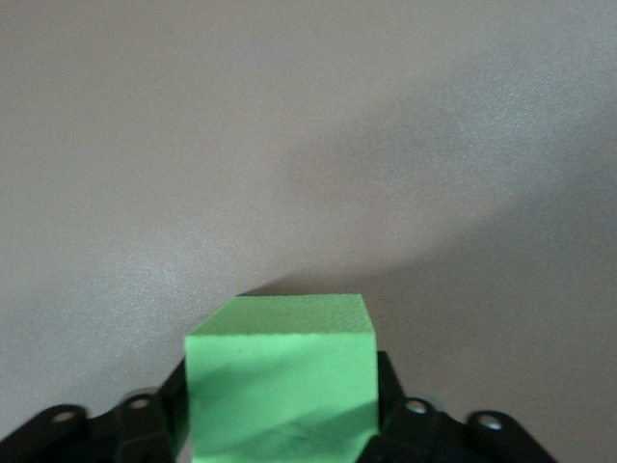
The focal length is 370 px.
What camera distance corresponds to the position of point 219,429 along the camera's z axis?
0.386ft

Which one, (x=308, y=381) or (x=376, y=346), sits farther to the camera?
(x=376, y=346)

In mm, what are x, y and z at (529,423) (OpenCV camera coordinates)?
(103, 89, 174)

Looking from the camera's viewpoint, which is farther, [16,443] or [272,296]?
[272,296]

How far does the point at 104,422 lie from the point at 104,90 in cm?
14.6

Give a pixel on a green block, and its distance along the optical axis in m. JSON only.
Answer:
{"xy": [281, 380], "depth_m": 0.116}

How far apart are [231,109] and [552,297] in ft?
0.566

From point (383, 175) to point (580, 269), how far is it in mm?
100

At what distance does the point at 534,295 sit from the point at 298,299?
0.109 metres

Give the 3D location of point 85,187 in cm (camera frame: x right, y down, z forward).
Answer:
(-10.9, -2.3, 17.9)

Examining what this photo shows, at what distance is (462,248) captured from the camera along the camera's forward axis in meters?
0.172

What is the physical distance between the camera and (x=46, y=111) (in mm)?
179

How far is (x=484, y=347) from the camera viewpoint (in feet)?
0.570

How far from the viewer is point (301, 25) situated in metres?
0.171

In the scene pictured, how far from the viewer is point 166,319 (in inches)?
7.11

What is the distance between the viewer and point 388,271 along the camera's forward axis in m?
0.174

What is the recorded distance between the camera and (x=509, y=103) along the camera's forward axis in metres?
0.168
